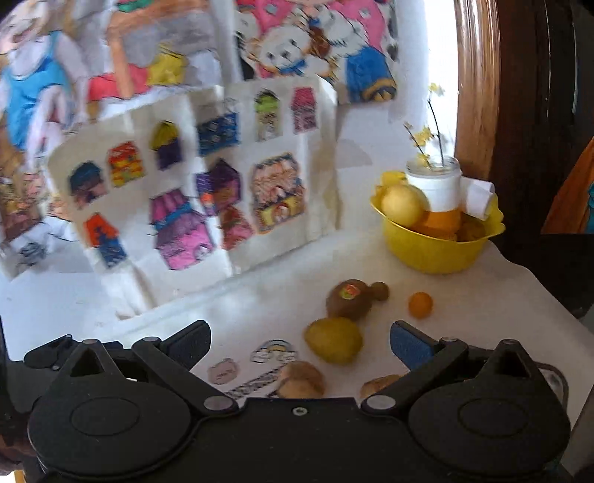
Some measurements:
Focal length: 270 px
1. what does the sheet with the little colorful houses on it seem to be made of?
fabric or cloth
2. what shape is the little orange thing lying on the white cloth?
it's round, like a small ball.
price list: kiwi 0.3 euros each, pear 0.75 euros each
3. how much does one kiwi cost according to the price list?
one kiwi costs 0.3 euros.
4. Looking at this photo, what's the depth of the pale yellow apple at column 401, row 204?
328 millimetres
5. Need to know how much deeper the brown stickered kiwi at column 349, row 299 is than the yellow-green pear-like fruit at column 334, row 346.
45 millimetres
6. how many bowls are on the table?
there is one bowl.
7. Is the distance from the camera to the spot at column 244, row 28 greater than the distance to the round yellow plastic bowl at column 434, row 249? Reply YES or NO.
NO
